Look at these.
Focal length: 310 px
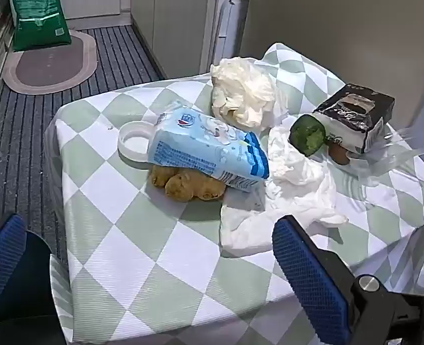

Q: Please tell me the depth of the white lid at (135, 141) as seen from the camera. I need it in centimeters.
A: The camera is 21 cm from the white lid at (135, 141).
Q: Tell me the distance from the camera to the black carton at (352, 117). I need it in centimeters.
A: It's 22 cm away.
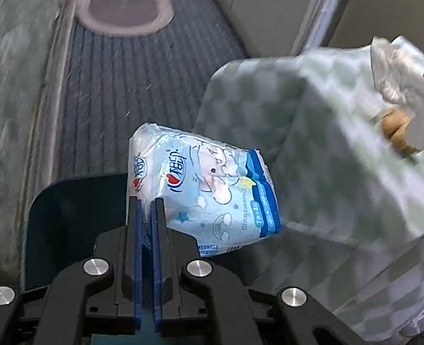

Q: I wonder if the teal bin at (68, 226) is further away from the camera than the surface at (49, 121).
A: nope
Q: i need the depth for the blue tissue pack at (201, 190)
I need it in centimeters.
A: About 13 cm.
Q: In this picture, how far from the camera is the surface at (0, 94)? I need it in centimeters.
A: Looks like 33 cm.
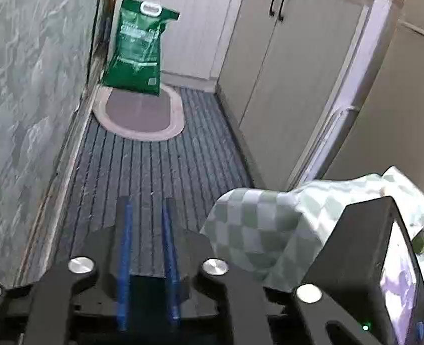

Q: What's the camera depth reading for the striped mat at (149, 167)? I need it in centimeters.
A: I'd estimate 97 cm.
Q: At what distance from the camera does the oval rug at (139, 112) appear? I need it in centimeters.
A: Approximately 120 cm.
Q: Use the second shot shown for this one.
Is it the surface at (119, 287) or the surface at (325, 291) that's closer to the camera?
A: Should be the surface at (119, 287).
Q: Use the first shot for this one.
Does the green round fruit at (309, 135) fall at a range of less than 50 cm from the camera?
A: yep
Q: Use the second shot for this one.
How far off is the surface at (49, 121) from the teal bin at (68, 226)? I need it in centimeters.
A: I get 32 cm.
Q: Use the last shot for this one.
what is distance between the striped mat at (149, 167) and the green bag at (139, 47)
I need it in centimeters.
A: About 61 cm, straight-line.
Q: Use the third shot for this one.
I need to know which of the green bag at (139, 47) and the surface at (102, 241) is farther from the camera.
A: the green bag at (139, 47)
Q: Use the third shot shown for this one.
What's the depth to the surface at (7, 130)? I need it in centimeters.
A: 30 cm, roughly.
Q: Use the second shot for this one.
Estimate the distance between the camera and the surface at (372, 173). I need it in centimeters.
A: Estimated at 19 cm.
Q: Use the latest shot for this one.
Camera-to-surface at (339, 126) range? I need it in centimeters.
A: That's 75 cm.
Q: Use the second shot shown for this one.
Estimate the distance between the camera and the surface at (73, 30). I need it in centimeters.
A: 87 cm or so.
